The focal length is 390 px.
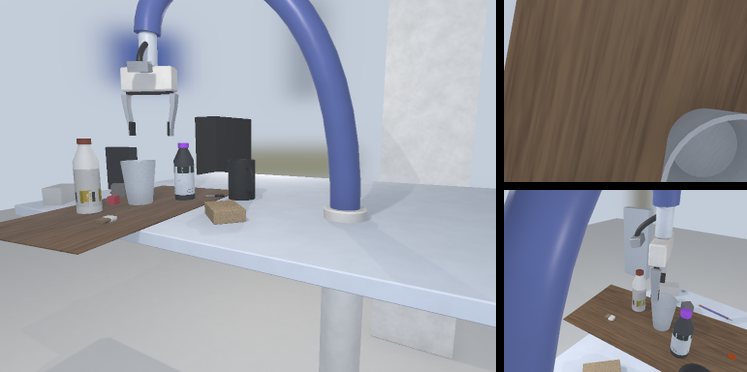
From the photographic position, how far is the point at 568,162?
1.056ft

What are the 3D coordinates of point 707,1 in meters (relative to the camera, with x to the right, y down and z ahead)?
(0.064, -0.069, 0.306)

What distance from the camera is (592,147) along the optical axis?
32.0cm

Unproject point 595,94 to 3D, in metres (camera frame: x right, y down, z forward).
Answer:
(-0.024, 0.003, 0.316)

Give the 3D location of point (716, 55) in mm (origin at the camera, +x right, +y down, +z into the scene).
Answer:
(73, -28, 310)

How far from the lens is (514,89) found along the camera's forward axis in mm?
317

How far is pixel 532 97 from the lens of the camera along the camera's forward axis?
12.48 inches

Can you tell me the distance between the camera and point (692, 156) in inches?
12.40

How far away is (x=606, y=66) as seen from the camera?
31.3cm

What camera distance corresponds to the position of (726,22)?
308mm

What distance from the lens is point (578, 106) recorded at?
0.317 m

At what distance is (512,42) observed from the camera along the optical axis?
0.313m
